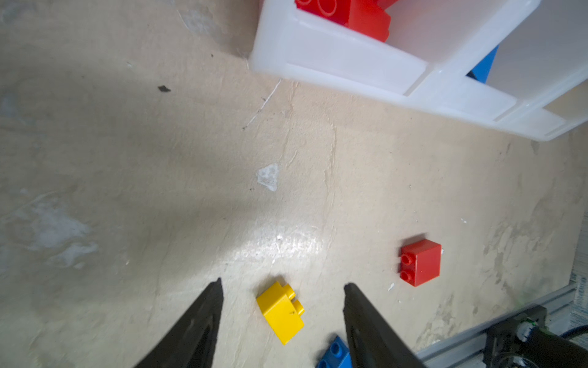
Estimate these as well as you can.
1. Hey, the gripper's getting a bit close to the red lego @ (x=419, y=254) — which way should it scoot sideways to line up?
Right.
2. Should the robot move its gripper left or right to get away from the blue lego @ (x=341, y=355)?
Left.
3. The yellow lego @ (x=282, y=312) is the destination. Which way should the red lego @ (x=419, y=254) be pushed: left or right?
Left.
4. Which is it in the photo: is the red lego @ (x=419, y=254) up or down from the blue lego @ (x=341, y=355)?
Up.
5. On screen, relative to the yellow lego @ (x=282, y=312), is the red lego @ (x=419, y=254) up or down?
Up.
